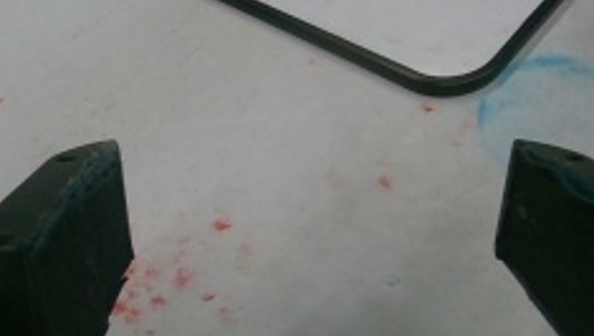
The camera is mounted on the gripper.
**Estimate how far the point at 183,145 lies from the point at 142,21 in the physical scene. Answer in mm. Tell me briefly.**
Approximately 65 millimetres.

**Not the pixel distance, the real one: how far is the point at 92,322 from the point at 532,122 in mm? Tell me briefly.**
~125 millimetres

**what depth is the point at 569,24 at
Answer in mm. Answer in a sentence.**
It's about 176 millimetres away.

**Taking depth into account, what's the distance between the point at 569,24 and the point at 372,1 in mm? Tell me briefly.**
Roughly 62 millimetres.

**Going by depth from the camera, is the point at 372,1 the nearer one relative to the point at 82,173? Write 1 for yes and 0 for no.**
0

